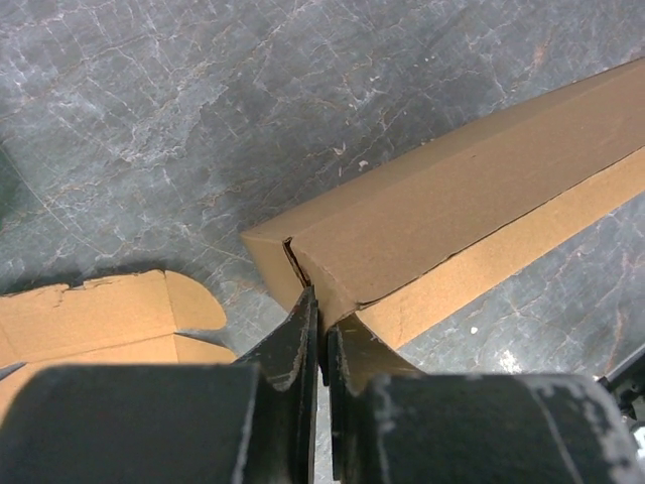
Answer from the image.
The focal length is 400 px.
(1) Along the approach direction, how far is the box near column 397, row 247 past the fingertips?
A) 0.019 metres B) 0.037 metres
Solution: A
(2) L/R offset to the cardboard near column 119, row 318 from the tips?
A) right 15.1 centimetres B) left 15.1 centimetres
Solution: B
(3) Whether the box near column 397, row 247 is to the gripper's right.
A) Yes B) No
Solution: A
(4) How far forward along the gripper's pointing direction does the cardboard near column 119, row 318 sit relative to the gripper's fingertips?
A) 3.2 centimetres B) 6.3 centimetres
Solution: B
